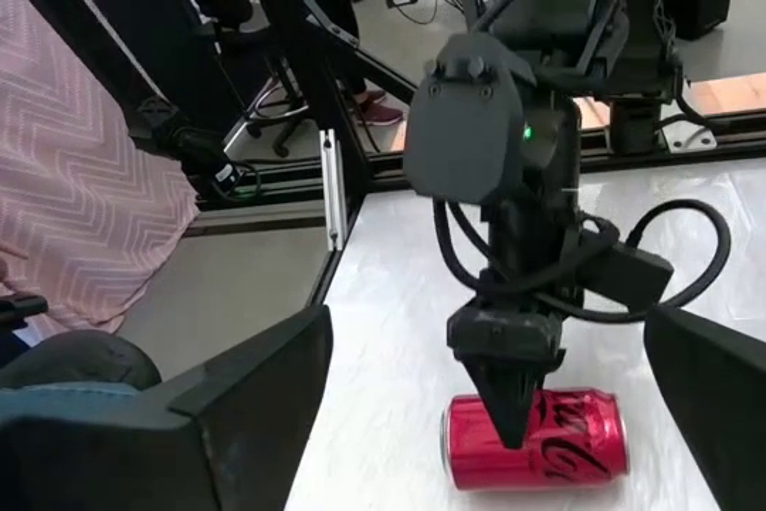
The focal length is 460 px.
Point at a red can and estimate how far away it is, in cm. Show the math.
Position in the image: (535, 443)
Edges: (444, 445), (624, 434)
Apparent span = √((624 − 444)² + (445 − 434)²) = 180 px
Physical span ≈ 12.1 cm
Distance from the camera = focal length × physical span ÷ apparent span = 460 × 12.1 ÷ 180 = 30.9 cm
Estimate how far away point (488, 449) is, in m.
0.316
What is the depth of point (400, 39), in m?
2.855
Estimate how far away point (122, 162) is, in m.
2.059
